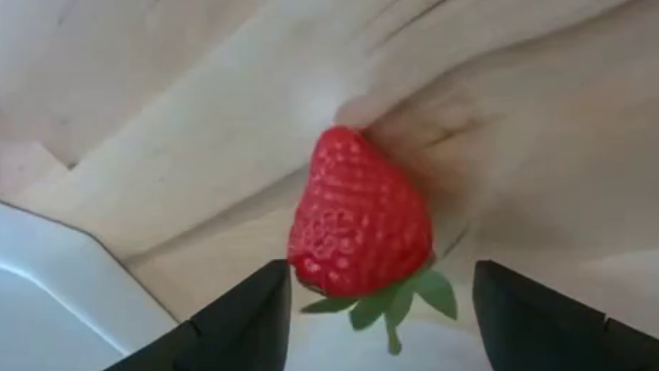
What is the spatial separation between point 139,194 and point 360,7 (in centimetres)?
10.2

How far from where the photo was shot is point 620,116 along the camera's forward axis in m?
0.082

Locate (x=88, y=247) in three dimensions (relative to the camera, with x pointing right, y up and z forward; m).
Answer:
(-0.094, -0.024, 0.183)

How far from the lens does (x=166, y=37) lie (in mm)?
109

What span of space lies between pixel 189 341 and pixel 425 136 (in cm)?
6.3

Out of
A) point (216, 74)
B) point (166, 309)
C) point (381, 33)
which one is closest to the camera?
point (381, 33)

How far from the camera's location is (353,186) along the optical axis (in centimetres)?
9.8

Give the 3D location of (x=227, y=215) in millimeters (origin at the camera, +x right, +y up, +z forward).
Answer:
(-32, -10, 146)

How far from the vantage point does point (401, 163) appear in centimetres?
10.8

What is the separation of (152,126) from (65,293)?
83 millimetres

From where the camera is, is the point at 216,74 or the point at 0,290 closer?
the point at 216,74

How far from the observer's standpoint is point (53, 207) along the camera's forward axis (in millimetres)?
180

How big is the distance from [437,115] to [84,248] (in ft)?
0.494

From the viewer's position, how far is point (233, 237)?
15.3cm

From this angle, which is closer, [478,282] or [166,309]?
[478,282]

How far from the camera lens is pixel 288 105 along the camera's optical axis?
10.9cm

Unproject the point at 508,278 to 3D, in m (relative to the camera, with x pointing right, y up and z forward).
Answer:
(0.037, -0.019, 0.092)

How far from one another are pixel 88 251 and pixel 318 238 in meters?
0.124

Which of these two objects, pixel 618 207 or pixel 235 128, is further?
pixel 235 128

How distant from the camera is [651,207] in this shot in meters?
0.091

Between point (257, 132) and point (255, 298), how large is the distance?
50 mm

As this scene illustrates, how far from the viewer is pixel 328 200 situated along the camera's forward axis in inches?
3.91

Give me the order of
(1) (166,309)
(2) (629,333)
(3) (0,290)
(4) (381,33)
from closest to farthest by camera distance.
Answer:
(2) (629,333), (4) (381,33), (3) (0,290), (1) (166,309)
